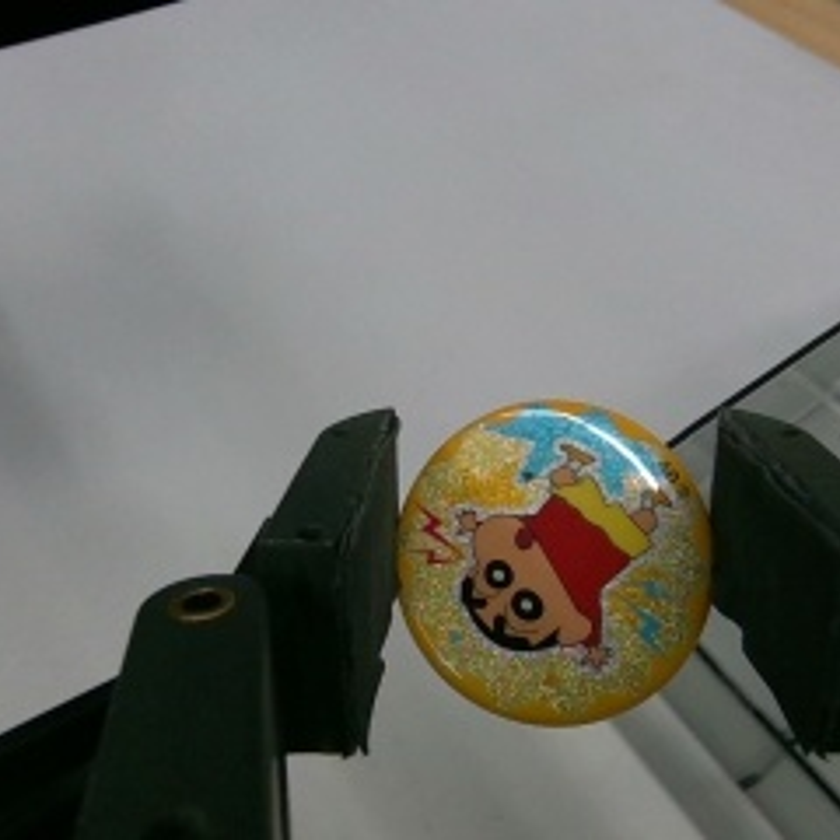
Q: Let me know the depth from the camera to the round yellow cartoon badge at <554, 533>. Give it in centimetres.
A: 8.8
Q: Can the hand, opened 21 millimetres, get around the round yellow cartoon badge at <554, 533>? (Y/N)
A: N
